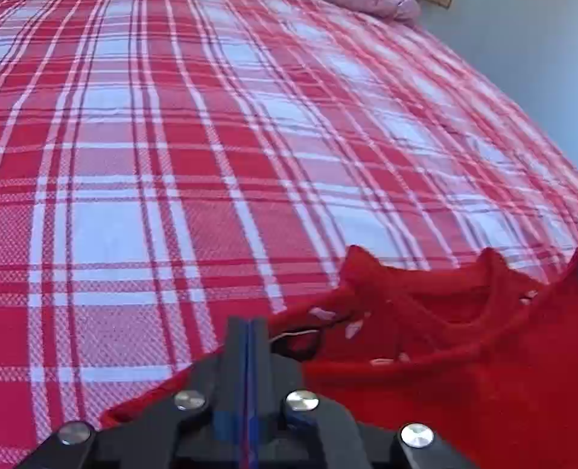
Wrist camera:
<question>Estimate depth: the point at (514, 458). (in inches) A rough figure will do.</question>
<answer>6 in</answer>
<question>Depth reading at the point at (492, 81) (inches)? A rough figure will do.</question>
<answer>65 in</answer>
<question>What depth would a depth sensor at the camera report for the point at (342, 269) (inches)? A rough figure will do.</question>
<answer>8 in</answer>
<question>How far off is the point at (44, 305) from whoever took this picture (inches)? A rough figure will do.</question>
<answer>6 in</answer>
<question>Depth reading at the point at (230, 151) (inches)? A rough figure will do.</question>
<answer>11 in</answer>
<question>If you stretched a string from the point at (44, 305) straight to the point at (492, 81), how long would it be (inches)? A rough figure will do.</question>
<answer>84 in</answer>
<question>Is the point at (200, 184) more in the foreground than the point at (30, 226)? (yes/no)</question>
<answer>No</answer>
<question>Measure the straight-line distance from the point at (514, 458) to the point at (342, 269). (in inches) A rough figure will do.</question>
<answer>6 in</answer>
